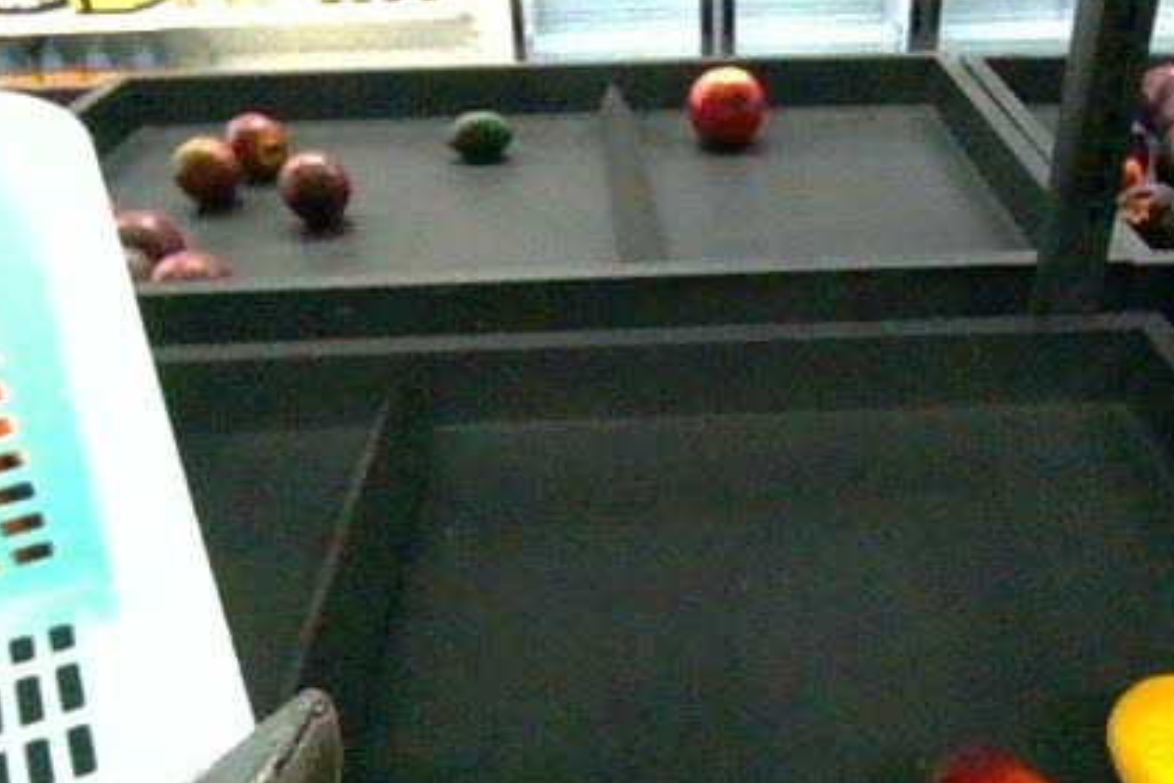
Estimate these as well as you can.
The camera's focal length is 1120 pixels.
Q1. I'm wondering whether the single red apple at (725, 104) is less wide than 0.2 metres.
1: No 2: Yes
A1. 2

